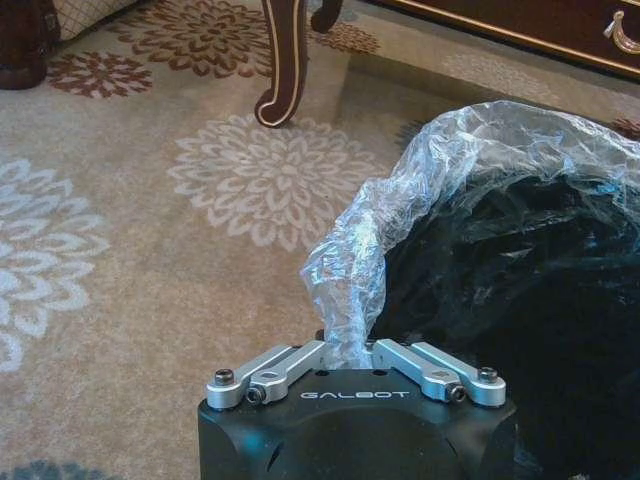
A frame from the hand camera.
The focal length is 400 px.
Prompt: camera to the surface at (172, 90) distance pls
Answer in mm.
Response: The depth is 929 mm.

Prompt: How far apart are the surface at (172, 90) and the surface at (294, 171) in real space, point to point (mm)?
Response: Looks like 383 mm.

Prompt: Is the surface at (294, 171) more than 1900 mm from where the picture was taken? True or false?
Response: False

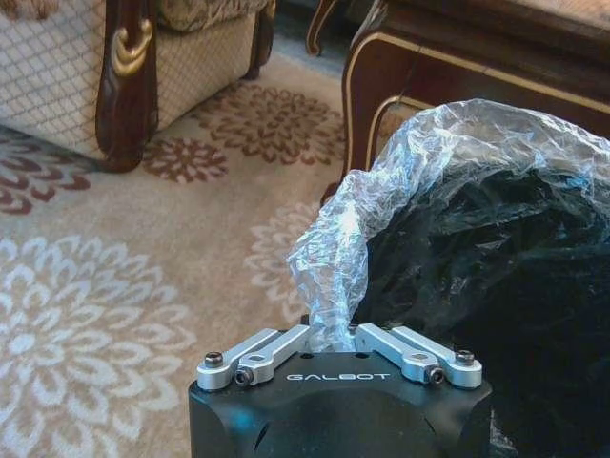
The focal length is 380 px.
Prompt: camera to the surface at (112, 246) distance pls
Answer in mm.
Response: The depth is 701 mm.

Prompt: How far apart are the surface at (515, 56) and the surface at (112, 246) in real space, point to point (mm)?
Response: Looks like 789 mm.

Prompt: Is the surface at (197, 307) more than 460 mm from where the picture was taken? True or false?
Response: True

